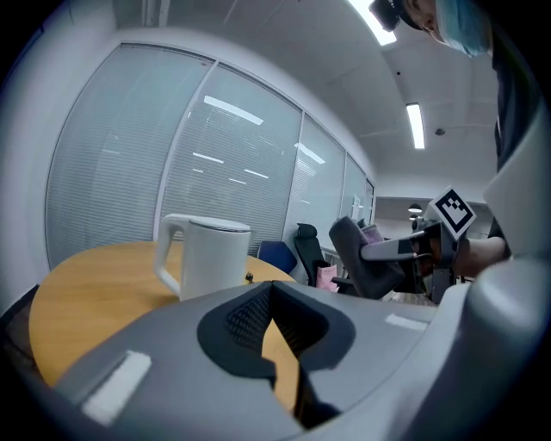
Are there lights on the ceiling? Yes, there are bright lights on the ceiling.
Find the distance between the spot at pixel [210, 164] and the camera. Measure in metres. Reply in plain English. From the viewpoint of this photo, the spot at pixel [210, 164] is 0.9 m away.
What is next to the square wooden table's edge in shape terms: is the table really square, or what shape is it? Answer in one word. Round
Which of the two, the kettle @ [212, 256] or the spot at pixel [332, 142], is further from the camera? Reply in plain English. Of the kettle @ [212, 256] and the spot at pixel [332, 142], the one farther from the camera is the spot at pixel [332, 142].
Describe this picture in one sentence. A fisheye view past a gripper's dark jaws shows a white kettle on a round wooden table in an office, with a masked person at the right holding a device with a black-and-white square marker.
